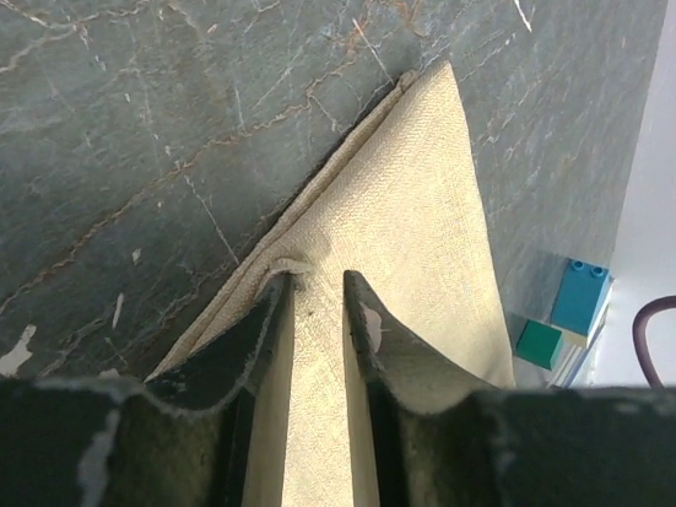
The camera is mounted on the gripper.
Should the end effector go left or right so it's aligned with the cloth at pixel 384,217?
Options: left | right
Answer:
right
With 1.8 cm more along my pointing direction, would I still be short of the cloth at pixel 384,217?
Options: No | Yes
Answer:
Yes
